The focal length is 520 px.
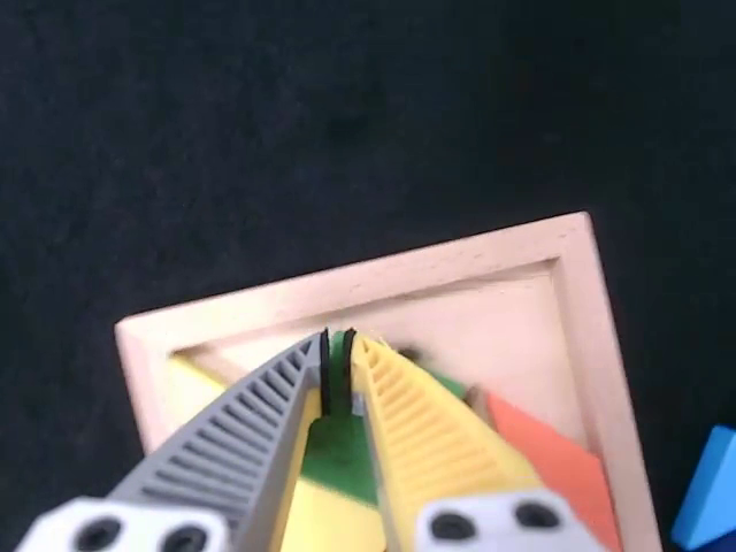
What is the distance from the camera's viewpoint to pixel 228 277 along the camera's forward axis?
13.5 centimetres

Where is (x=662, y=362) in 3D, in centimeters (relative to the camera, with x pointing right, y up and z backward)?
(8.6, -2.6, -14.7)

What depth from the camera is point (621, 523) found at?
0.14 metres

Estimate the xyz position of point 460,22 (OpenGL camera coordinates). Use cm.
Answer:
(2.8, 6.6, -14.1)

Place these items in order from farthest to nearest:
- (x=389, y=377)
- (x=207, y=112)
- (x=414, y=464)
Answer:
(x=207, y=112)
(x=389, y=377)
(x=414, y=464)

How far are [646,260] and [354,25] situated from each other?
4.04 inches

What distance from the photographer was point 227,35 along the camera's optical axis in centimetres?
13.5

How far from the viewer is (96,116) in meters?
0.13

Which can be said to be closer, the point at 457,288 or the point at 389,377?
the point at 389,377

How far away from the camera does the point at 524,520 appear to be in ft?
0.25

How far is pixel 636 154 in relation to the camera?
0.15 m

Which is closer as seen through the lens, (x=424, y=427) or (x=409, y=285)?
(x=424, y=427)

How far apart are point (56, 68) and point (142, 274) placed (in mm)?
55

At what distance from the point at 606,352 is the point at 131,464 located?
0.414ft

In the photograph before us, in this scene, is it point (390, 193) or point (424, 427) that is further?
point (390, 193)

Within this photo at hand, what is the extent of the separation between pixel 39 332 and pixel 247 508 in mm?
85

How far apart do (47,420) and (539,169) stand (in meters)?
0.14

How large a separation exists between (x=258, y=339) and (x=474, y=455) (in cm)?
6.6

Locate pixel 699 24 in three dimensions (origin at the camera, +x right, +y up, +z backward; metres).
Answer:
(0.099, 0.070, -0.149)

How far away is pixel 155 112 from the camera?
0.13 metres

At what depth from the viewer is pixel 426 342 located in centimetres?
13.9

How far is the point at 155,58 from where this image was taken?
0.13 meters

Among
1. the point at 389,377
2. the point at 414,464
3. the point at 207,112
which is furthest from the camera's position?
the point at 207,112
